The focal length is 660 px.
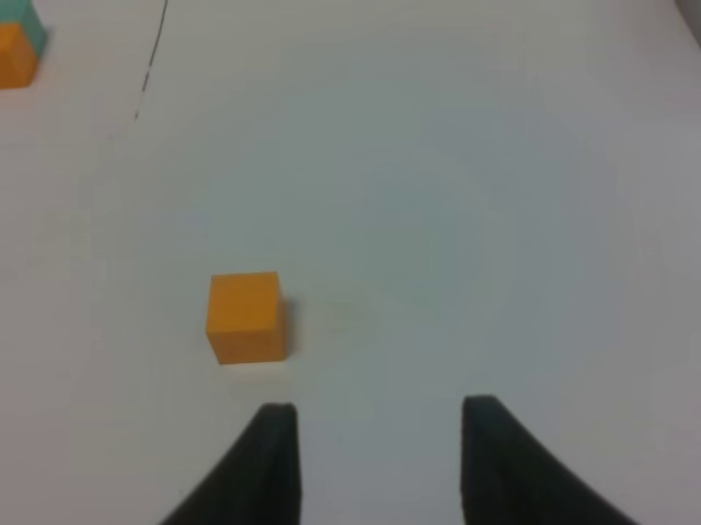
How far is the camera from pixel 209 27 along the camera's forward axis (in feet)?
2.08

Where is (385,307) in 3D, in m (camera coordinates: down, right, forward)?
(0.026, 0.024, 0.421)

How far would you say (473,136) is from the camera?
0.52m

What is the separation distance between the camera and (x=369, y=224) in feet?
1.53

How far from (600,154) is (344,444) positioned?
0.972 feet

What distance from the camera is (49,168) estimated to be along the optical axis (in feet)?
1.70

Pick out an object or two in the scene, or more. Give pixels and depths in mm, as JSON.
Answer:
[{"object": "orange block", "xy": [248, 316], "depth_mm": 374}]

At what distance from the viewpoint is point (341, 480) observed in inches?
13.89

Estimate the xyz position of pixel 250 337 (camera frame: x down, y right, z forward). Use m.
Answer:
(0.040, -0.056, 0.375)

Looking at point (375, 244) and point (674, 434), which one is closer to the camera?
point (674, 434)

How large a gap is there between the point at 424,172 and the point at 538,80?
0.482ft

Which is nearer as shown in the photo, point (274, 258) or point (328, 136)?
point (274, 258)

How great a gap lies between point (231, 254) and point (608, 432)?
26.1 cm

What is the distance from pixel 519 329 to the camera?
1.332ft

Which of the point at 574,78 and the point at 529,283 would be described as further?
the point at 574,78

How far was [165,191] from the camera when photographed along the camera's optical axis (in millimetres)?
497

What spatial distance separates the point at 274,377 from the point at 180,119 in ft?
0.86

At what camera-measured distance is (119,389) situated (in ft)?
1.29
